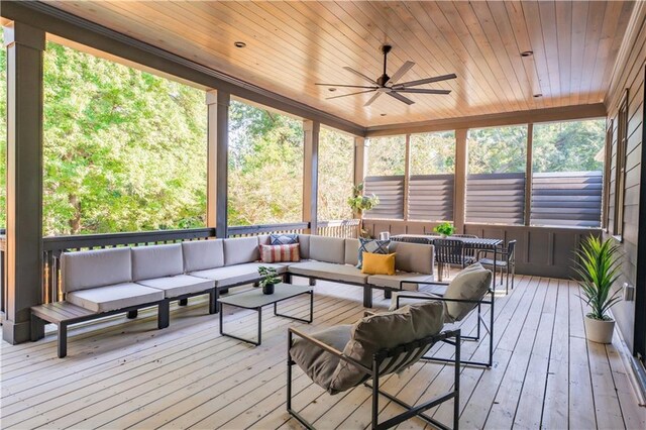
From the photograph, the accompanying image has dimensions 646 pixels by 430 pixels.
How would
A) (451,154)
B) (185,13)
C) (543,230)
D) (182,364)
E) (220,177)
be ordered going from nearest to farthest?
(182,364)
(185,13)
(220,177)
(543,230)
(451,154)

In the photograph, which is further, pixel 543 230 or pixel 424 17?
pixel 543 230

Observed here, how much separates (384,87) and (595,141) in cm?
568

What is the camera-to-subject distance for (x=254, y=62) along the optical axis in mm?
4891

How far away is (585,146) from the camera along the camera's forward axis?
732cm

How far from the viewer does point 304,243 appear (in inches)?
242

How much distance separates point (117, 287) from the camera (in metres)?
3.86

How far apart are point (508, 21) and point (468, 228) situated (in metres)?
4.92

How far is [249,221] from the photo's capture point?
10.9 meters

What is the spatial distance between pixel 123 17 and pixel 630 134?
5.34 meters

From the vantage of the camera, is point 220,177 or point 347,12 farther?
point 220,177

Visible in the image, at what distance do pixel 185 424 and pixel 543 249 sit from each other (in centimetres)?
707

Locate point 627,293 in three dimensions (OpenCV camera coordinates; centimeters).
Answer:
(283, 73, 336)

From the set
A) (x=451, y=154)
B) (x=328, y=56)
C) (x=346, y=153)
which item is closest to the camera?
(x=328, y=56)

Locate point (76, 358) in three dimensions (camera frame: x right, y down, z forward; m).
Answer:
(-2.12, 1.24, 3.10)

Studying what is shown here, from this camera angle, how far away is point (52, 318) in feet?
10.4

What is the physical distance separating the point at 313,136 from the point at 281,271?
10.4 feet

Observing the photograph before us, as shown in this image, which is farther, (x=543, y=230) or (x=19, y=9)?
(x=543, y=230)

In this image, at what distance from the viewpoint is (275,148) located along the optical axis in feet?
38.4

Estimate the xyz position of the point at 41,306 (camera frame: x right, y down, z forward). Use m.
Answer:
(-2.72, 0.88, 3.49)

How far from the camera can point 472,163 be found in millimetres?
8633

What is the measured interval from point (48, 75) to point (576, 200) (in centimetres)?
1028

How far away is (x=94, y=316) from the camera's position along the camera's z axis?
10.9 feet
